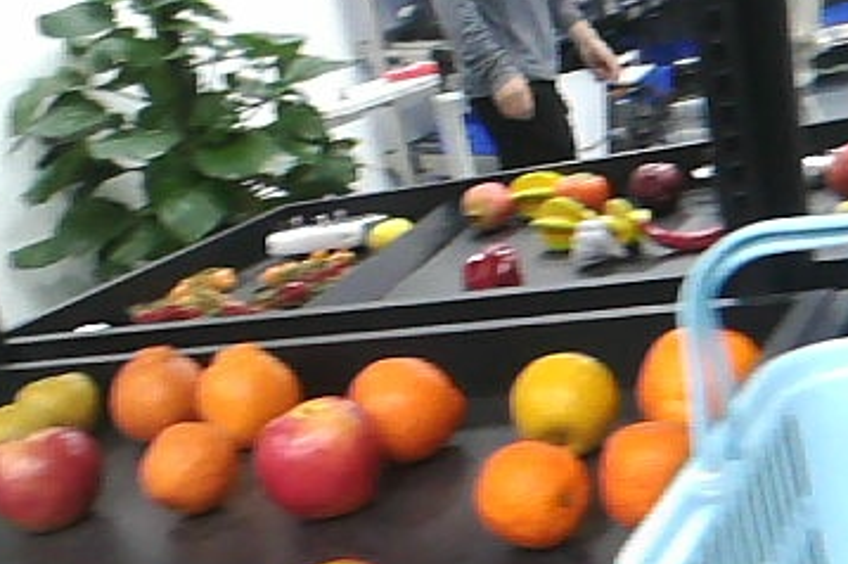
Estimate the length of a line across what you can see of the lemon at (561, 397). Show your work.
Real size: about 8.6 cm
Opposite edges: (512, 382), (616, 415)
Size in pixels = sqrt((616 - 512)^2 + (415 - 382)^2) = 109 px
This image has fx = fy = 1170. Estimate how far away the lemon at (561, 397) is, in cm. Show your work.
Depth = focal length * real size / size in pixels = 1170 * 8.6 / 109 = 92.3 cm
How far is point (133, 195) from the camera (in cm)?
301.5
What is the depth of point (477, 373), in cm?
113.2
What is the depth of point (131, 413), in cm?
118.8
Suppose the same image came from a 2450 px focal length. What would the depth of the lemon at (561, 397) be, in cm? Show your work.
Depth = focal length * real size / size in pixels = 2450 * 8.6 / 109 = 193.3 cm
